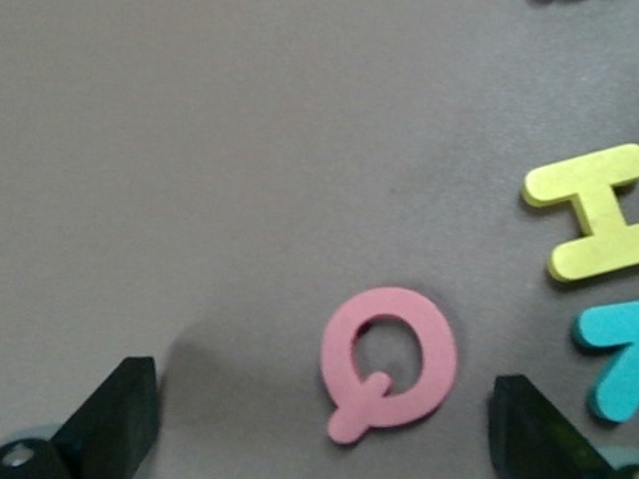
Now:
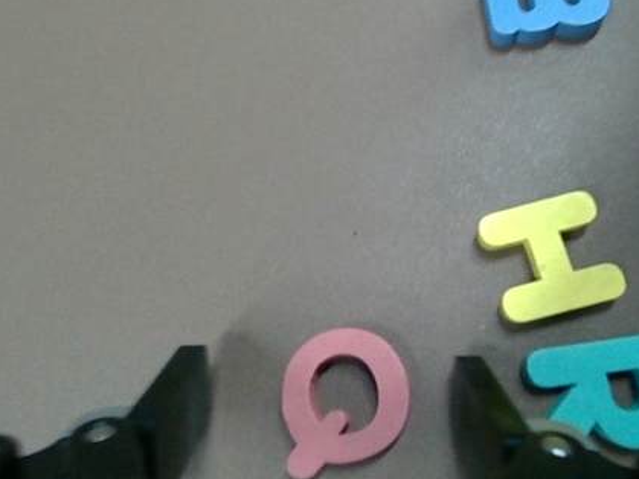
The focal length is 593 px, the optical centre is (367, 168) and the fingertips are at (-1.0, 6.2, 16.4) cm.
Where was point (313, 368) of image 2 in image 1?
[353, 329]
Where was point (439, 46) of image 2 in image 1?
out of view
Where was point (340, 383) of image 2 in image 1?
[382, 344]
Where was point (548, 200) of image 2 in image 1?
[598, 153]
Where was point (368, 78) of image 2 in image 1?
[402, 32]
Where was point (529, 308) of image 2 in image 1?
[580, 265]
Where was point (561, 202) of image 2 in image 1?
[612, 155]
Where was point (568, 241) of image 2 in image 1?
[619, 196]
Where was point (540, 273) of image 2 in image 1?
[591, 229]
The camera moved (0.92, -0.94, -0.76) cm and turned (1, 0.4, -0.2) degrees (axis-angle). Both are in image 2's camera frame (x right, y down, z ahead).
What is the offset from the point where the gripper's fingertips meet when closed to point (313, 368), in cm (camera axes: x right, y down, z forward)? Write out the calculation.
Same point in image 1: (353, 329)
Lens distortion: small
Without the rotation = (353, 329) rotated by (-1, -0.4, 0.2) degrees = (348, 340)
Disparity in x = 348 − 313 = 35 px
Pixels from centre = 348 − 367 = -19 px
Depth = (focal length × move right − pixels from centre × move ahead) / disparity = (593 × 0.92 − (-19) × (-0.76)) / 35 = (545.56 − 14.44) / 35 = 531.12 / 35 = 15.2 cm
Right of the camera = (x − centre x) × depth / focal length = (313 − 367) × 15.2 / 593 = -1.4 cm
Down from the camera = (y − centre y) × depth / focal length = (368 − 168) × 15.2 / 593 = 5.1 cm
Offset = (right, down, depth) − fingertips = (-1.4, 5.1, 15.2) − (-1.0, 6.2, 16.4) = (-0.4, -1.1, -1.2) cm
Is that point where the fingertips would close? maybe
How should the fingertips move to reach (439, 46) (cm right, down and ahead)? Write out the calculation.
Same point in image 1: out of view, so can't triangulate
Estimated depth ≈ 18.6 cm
Right of the camera = (x − centre x) × depth / focal length = (439 − 367) × 18.6 / 593 = 2.3 cm
Down from the camera = (y − centre y) × depth / focal length = (46 − 168) × 18.6 / 593 = -3.8 cm
Offset = (right, down, depth) − fingertips = (2.3, -3.8, 18.6) − (-1.0, 6.2, 16.4) = (3.3, -10.0, 2.2) cm
Is that point where the fingertips would close? no
